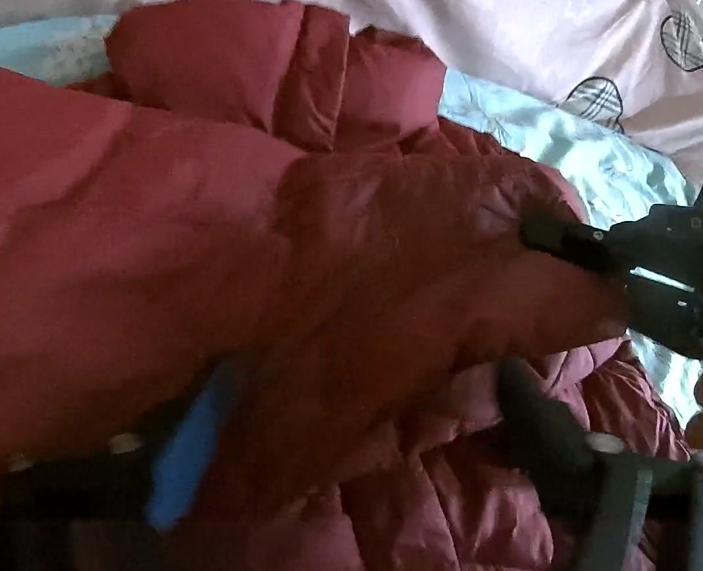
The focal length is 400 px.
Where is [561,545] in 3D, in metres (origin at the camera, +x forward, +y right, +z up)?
(0.160, 0.108, -0.141)

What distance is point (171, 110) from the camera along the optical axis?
21.7cm

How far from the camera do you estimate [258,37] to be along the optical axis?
0.746 feet

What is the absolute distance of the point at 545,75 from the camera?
43.7cm

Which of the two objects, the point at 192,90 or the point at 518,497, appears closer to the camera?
the point at 518,497

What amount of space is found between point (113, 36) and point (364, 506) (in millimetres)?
308

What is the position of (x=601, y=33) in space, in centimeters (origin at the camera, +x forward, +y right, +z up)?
(42.1, 36.6, 36.1)

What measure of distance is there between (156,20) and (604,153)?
0.551m

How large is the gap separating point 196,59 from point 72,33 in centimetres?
14.6

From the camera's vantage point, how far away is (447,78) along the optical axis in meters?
0.393

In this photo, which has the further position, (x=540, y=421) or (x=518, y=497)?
(x=518, y=497)

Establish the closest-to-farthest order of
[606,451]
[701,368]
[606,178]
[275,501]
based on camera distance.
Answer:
1. [606,451]
2. [275,501]
3. [701,368]
4. [606,178]

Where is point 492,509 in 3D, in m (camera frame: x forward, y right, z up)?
(0.169, 0.068, -0.112)

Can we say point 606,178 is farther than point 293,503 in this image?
Yes

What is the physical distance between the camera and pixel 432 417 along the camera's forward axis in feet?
0.523

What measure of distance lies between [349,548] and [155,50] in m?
0.285

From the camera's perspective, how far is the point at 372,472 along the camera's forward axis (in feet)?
0.547

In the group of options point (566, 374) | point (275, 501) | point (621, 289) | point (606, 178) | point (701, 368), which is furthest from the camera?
point (606, 178)

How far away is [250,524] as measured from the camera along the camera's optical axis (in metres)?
0.133

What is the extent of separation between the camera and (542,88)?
45.5 centimetres

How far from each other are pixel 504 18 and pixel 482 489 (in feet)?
1.464

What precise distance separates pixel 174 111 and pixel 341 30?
0.134m

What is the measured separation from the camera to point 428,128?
1.023ft
